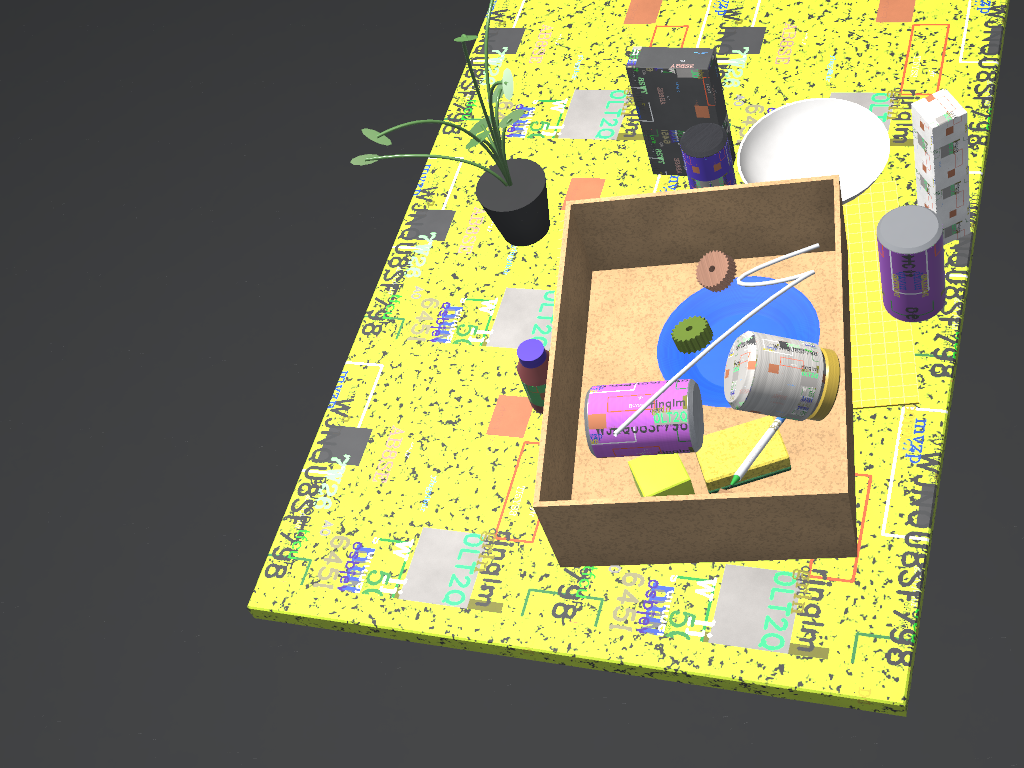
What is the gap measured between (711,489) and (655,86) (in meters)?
0.48

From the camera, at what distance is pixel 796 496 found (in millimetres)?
1426

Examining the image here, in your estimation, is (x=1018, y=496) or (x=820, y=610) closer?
(x=820, y=610)

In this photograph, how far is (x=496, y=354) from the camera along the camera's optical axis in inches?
69.92

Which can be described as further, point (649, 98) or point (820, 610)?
point (649, 98)

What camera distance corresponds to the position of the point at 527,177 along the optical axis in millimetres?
1823

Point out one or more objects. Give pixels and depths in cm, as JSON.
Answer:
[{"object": "gear", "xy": [716, 271], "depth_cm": 168.6}, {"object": "pen", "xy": [757, 450], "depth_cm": 155.1}]

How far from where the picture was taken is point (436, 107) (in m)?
3.40

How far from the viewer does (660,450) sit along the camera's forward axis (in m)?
1.53

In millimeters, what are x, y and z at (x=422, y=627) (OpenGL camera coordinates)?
(-92, -251, -1585)

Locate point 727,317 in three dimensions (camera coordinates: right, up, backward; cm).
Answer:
(23.8, 7.4, -169.9)

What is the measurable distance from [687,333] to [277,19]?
92.84 inches

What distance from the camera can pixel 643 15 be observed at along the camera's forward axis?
2060 millimetres

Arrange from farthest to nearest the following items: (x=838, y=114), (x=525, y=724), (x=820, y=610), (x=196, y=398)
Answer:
(x=196, y=398) → (x=525, y=724) → (x=838, y=114) → (x=820, y=610)

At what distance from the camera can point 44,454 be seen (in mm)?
3077

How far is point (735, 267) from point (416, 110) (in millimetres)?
1841

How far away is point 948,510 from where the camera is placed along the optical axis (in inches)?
98.51

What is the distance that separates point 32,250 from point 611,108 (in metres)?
1.91
